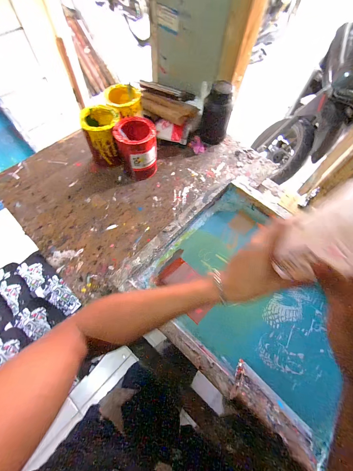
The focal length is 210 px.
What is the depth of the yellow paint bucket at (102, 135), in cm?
63.0
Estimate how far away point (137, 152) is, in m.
0.557
